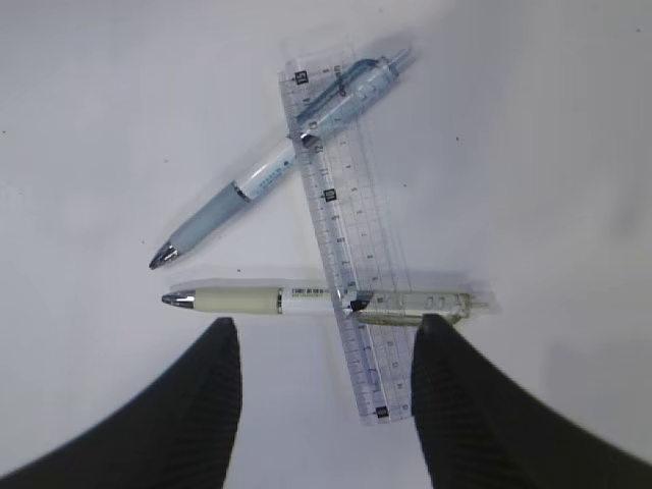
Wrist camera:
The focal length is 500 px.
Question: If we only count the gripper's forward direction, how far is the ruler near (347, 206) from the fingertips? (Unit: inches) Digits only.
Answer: 4.3

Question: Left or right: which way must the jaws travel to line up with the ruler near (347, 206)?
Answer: right

